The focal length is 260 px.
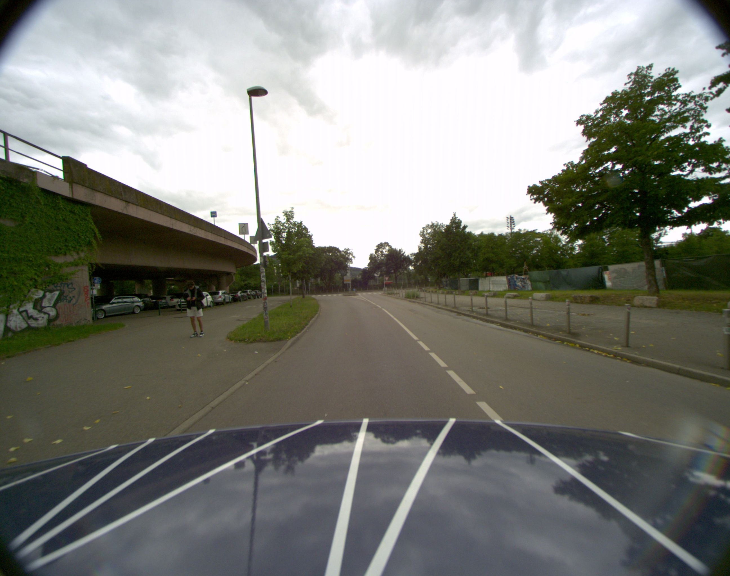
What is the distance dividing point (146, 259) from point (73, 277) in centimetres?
1103

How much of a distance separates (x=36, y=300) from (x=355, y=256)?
68491 mm

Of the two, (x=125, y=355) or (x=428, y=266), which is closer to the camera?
(x=125, y=355)

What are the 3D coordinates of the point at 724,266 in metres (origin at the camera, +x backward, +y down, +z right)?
(-12.16, -1.16, 16.99)

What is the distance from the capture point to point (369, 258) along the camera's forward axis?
7763 cm

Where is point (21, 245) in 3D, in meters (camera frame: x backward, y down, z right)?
(-8.93, -1.58, -12.02)

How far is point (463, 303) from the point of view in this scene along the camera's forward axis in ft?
59.4

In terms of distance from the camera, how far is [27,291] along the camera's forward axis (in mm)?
9095

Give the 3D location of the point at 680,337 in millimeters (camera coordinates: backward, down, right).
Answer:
(-6213, 1132, 7600)

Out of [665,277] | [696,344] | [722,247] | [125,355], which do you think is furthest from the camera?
[722,247]

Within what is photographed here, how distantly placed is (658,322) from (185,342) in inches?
600

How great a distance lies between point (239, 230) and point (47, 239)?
26.1 meters

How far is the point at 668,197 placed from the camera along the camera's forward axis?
1078 cm

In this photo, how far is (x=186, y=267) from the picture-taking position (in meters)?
26.1

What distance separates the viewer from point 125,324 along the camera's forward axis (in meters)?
13.9

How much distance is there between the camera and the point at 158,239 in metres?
20.0

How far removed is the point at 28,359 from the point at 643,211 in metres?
22.4

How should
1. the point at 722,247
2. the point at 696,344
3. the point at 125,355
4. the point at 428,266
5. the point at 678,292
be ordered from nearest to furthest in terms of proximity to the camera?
1. the point at 696,344
2. the point at 125,355
3. the point at 678,292
4. the point at 428,266
5. the point at 722,247

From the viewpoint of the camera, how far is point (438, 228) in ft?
128

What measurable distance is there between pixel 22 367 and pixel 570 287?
28271 mm

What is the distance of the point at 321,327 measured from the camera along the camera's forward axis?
11.0 meters

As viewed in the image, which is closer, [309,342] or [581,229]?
[309,342]

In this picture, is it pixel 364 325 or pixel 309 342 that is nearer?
pixel 309 342
